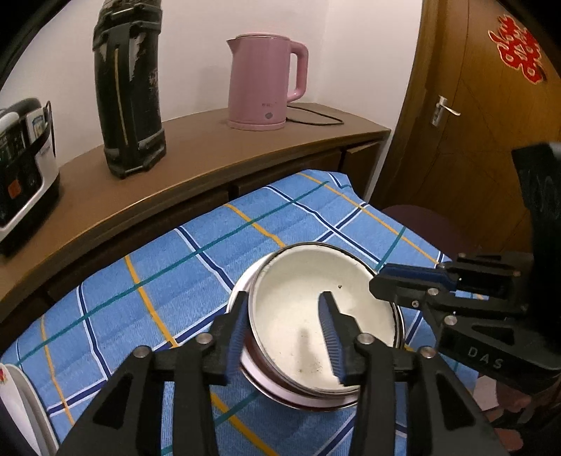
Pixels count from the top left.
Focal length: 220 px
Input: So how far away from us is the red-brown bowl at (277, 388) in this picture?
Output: The depth is 10.0 centimetres.
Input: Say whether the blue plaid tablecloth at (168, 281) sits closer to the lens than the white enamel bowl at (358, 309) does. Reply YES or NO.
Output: NO
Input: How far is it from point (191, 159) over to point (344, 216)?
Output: Looks like 25.2 centimetres.
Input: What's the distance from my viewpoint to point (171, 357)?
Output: Point (171, 357) sits about 6.9 centimetres away.
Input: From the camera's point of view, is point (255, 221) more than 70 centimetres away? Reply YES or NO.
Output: NO
